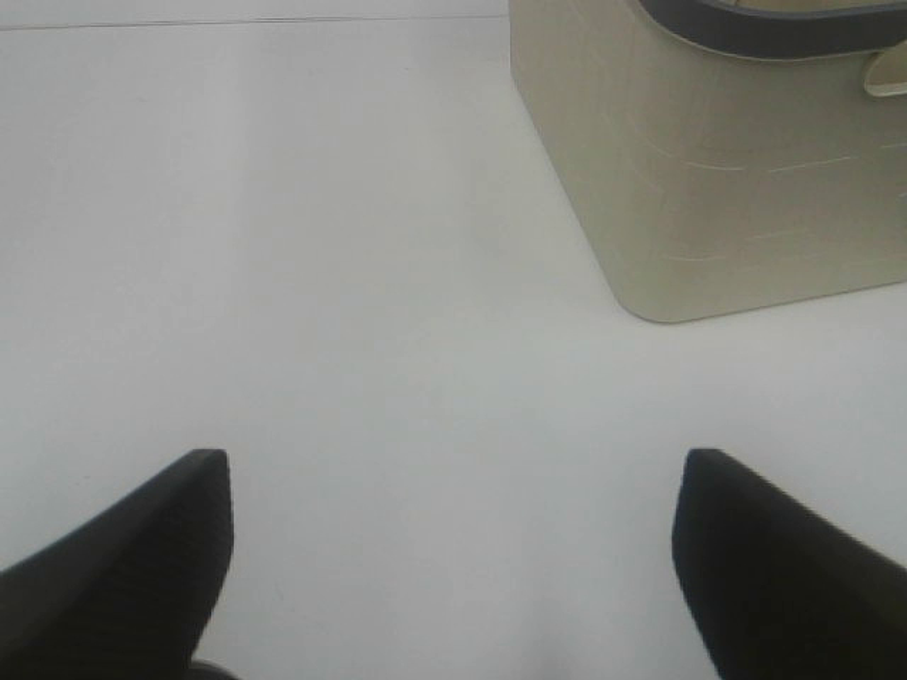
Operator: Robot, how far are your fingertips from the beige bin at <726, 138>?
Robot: 262 millimeters
